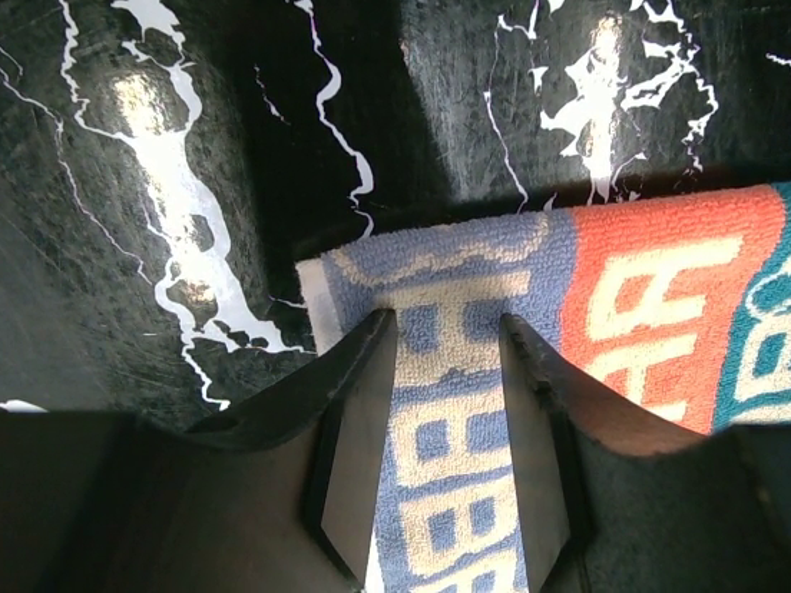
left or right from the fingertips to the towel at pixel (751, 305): right
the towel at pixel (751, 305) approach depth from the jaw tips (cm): 2.0
